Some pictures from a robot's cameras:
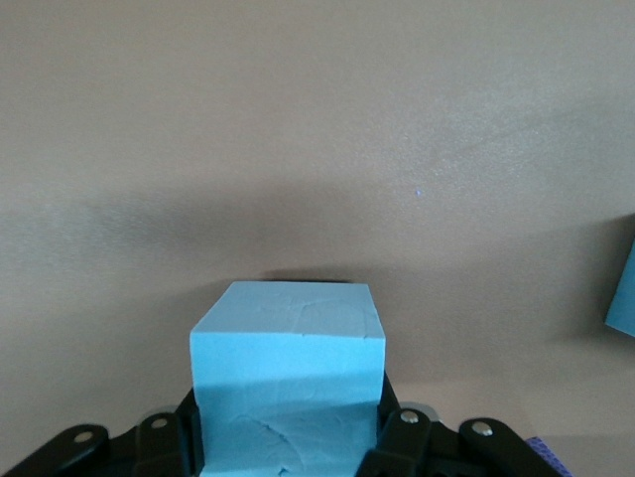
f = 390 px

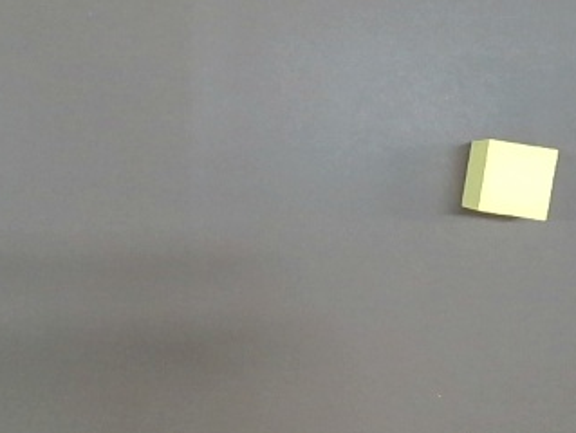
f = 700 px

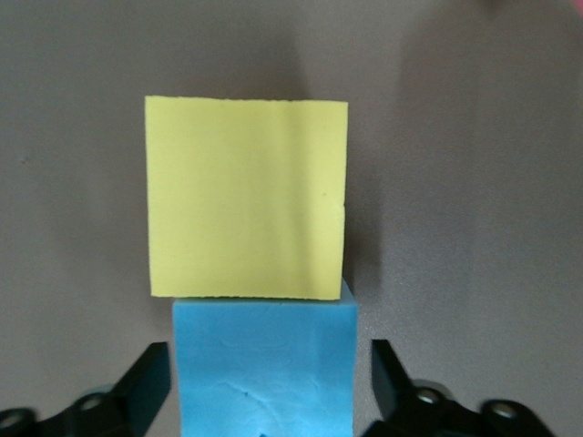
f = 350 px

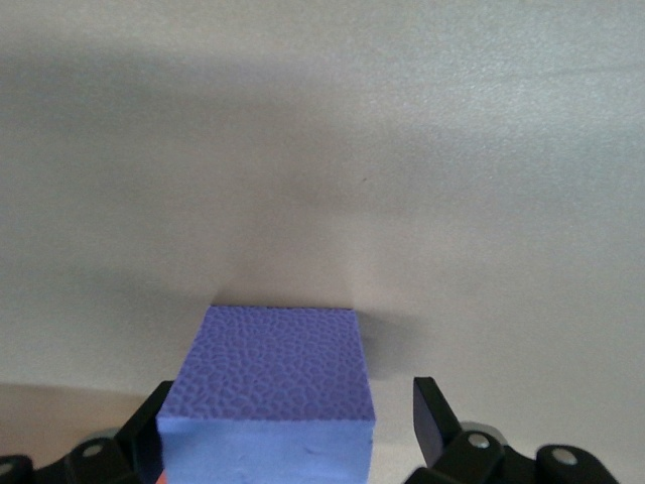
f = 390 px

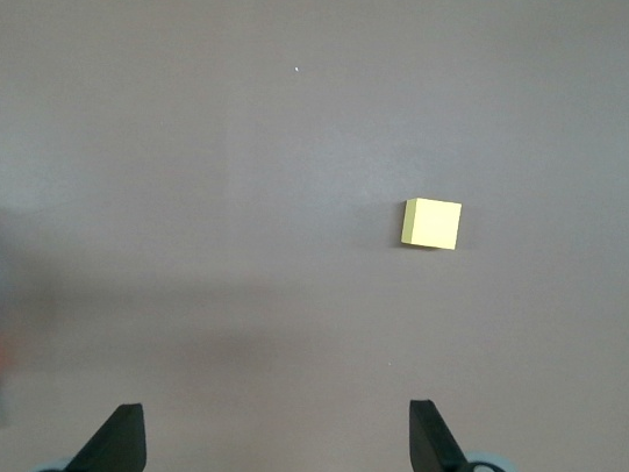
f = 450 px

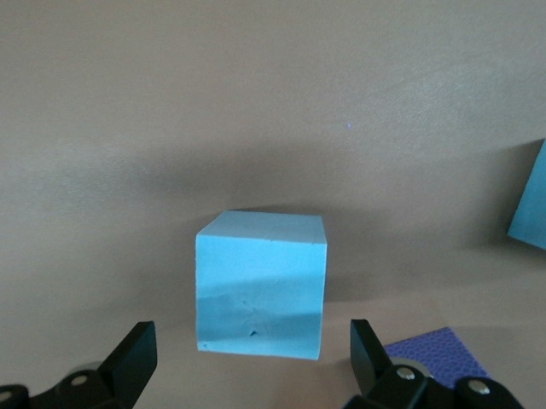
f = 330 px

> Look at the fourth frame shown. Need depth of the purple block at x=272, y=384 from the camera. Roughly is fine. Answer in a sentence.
It's roughly 12 centimeters from the lens.
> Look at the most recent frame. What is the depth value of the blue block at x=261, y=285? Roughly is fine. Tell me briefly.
Looks like 14 centimeters.
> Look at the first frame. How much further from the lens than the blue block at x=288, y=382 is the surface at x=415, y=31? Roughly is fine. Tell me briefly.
5 centimeters behind.
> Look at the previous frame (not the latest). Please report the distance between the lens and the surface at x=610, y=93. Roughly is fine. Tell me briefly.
Around 66 centimeters.
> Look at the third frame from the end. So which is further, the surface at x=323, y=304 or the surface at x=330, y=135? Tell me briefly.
Looks like the surface at x=323, y=304.
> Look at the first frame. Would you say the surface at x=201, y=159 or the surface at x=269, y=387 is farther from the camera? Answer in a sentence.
It's the surface at x=201, y=159.
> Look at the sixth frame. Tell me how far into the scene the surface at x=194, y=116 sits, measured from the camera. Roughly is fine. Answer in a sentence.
It's 19 centimeters away.
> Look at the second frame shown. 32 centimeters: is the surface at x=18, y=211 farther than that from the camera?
yes
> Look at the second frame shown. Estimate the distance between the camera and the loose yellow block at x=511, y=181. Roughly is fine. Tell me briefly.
Roughly 59 centimeters from the viewpoint.
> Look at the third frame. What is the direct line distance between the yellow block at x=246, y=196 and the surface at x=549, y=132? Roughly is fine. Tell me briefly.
Roughly 16 centimeters in a straight line.
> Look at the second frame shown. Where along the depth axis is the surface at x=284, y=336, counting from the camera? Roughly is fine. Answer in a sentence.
The surface at x=284, y=336 sits about 66 centimeters away.
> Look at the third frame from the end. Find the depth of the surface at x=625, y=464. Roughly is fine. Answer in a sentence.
I'd estimate 20 centimeters.
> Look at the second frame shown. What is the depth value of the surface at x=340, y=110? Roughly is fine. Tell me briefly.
Approximately 64 centimeters.
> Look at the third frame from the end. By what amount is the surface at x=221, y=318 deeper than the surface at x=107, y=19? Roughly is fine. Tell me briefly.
By about 3 centimeters.
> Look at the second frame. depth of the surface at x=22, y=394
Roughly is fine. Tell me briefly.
67 centimeters.
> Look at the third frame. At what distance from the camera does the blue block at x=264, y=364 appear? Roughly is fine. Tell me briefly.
Roughly 11 centimeters.
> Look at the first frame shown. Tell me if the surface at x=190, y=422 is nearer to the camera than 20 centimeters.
yes
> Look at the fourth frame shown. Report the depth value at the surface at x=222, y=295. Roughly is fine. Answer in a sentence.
I'd estimate 16 centimeters.
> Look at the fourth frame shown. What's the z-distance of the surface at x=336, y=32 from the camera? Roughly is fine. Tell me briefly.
Roughly 12 centimeters.
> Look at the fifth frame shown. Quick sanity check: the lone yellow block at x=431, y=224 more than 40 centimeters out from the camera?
yes
